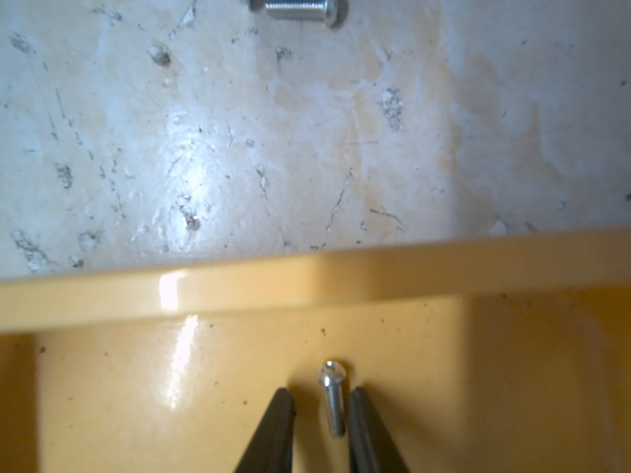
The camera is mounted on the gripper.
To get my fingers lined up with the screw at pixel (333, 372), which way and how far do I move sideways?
right by 0.3 inches
